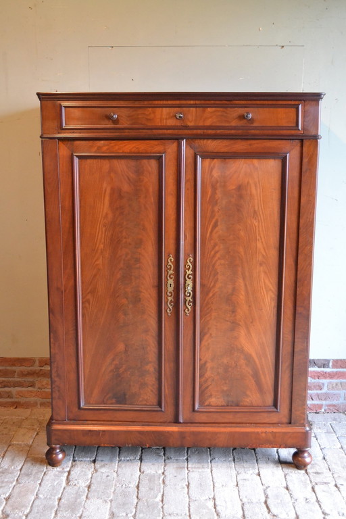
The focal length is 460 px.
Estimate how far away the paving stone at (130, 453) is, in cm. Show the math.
Edge pixels: (119, 454), (140, 454)
Real size: about 11.1 cm
Size in the image = 140 - 119 = 21 px
Depth = focal length * real size / size in the image = 460 * 11.1 / 21 = 243.1 cm
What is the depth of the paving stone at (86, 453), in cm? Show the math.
Edge pixels: (73, 454), (96, 454)
Real size: about 11.7 cm
Size in the image = 96 - 73 = 23 px
Depth = focal length * real size / size in the image = 460 * 11.7 / 23 = 234.0 cm
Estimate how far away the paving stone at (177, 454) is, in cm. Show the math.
Edge pixels: (164, 454), (187, 454)
Real size: about 11.4 cm
Size in the image = 187 - 164 = 23 px
Depth = focal length * real size / size in the image = 460 * 11.4 / 23 = 228.0 cm
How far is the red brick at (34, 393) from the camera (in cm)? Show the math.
Edge pixels: (14, 392), (50, 394)
Real size: about 21.9 cm
Size in the image = sqrt((50 - 14)^2 + (394 - 392)^2) = 36 px
Depth = focal length * real size / size in the image = 460 * 21.9 / 36 = 279.8 cm
